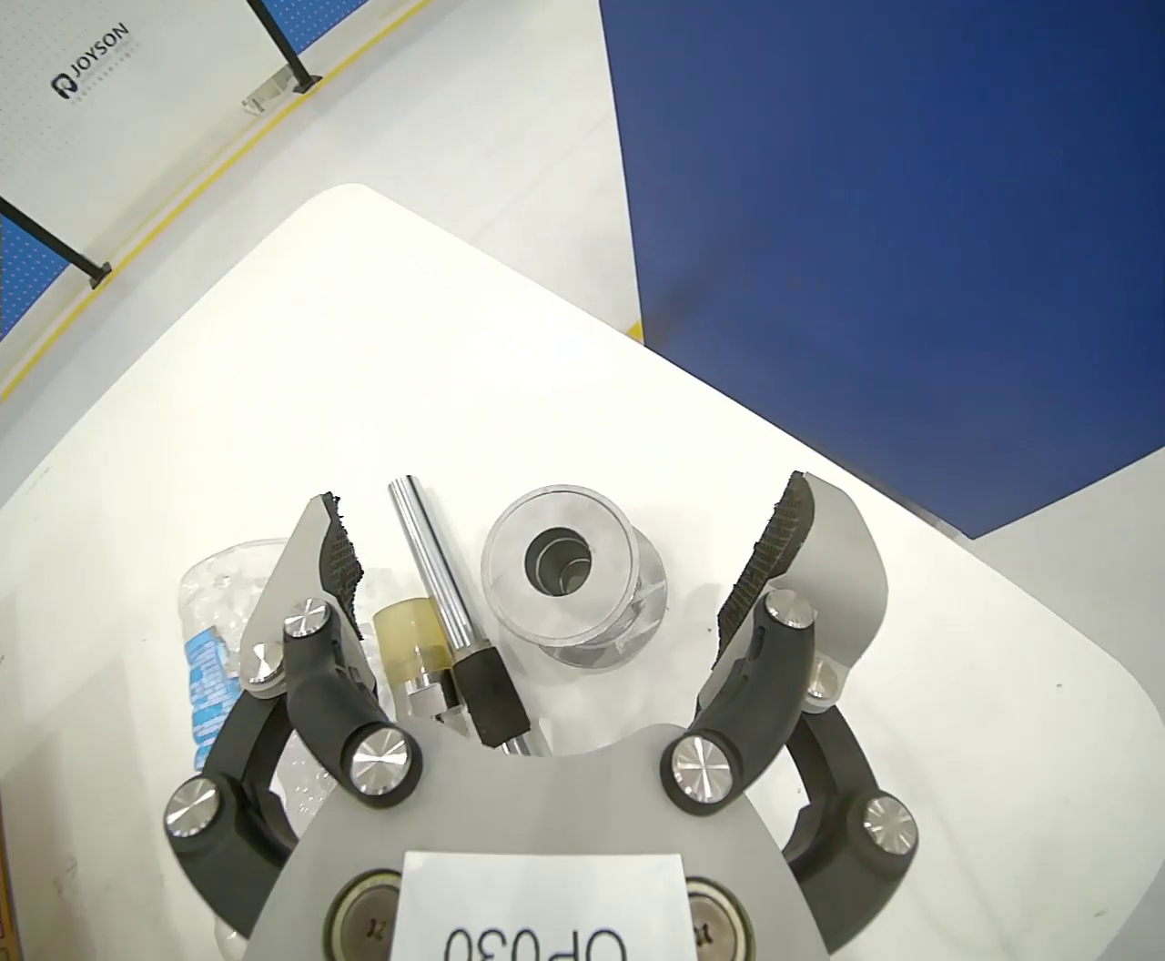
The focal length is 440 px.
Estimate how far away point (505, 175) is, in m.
1.457
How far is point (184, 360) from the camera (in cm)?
32.0
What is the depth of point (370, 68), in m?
2.101
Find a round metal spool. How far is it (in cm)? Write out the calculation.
Location: (608, 609)
Edges: (538, 644), (614, 504)
Span in the image = √((614 − 538)² + (644 − 504)²) = 159 px
Real span ≈ 4.2 cm
Distance = focal length × real span ÷ span in the image = 440 × 4.2 ÷ 159 = 11.6 cm
